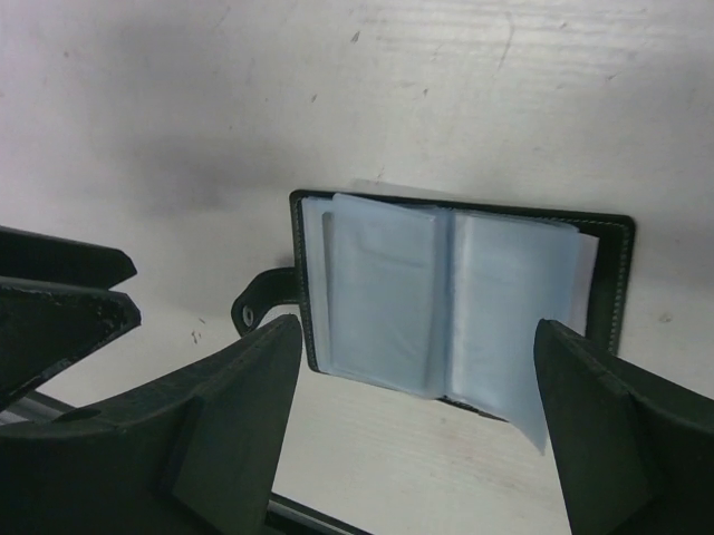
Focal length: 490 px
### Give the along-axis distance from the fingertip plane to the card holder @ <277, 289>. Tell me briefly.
7.4 centimeters ahead.

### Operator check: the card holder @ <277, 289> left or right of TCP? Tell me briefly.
Left, judging by the image.

